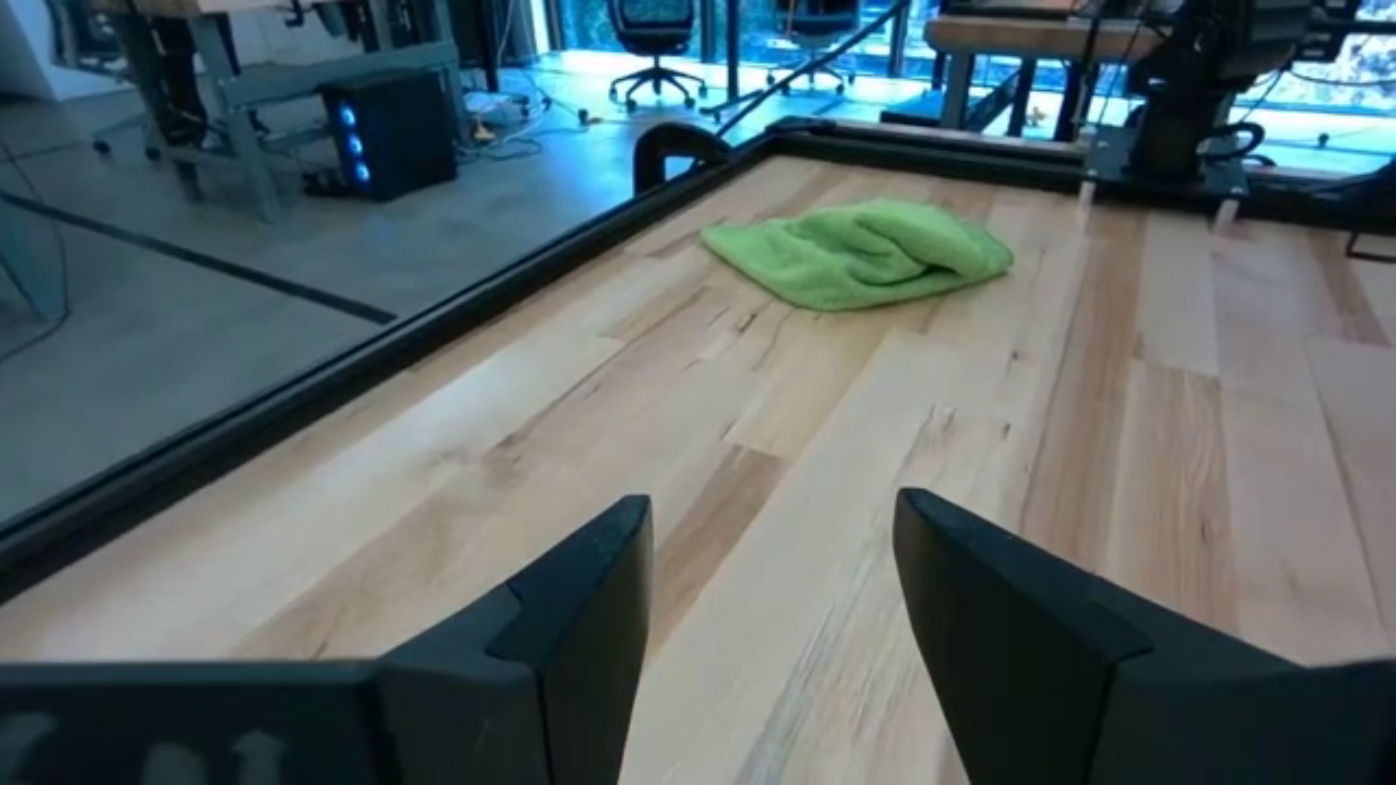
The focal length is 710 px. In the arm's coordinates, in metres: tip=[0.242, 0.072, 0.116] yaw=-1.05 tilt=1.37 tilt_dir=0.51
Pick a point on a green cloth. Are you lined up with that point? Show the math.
Green cloth: pixel (880, 251)
Spot straight below the gripper: below the image
Offset right in the image ≈ 0.100 m
Offset up in the image ≈ 0.341 m
Image right, in the arm's axes = (cos(yaw), sin(yaw)) = (cos(-1.05), sin(-1.05)) = (0.498, -0.867)
Image up, in the arm's axes = (-sin(yaw), cos(yaw)) = (0.867, 0.498)
Move = offset right × image right + offset up × image up = 0.100 × (0.498, -0.867) + 0.341 × (0.867, 0.498) = (0.345, 0.083) m
Goal = tip + move = (0.242, 0.072) + (0.345, 0.083) = (0.587, 0.155) m
Length of the move = √(0.345² + 0.083²) = 0.355 m
Lined up (within 0.02 m)? 0.355 ≥ 0.02, so no
